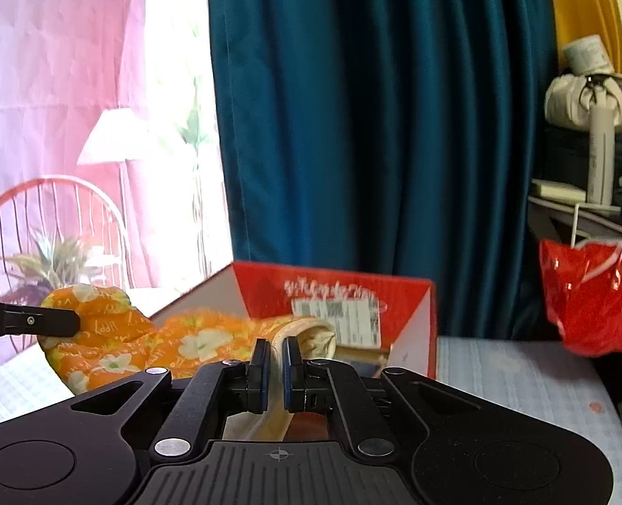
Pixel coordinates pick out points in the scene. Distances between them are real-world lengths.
Can you estimate how far point (19, 41) is from point (352, 115)?
=> ~655 mm
Please verify whether the lens is less than 30 mm from point (447, 405). (yes/no)
=> No
what is distance between point (134, 230) and point (201, 254)
=> ~286 mm
What's the z-distance of point (19, 41) from the camera?
=> ~382 mm
Between point (474, 292) and point (134, 230), which is further from where the shot was taken?
=> Point (134, 230)
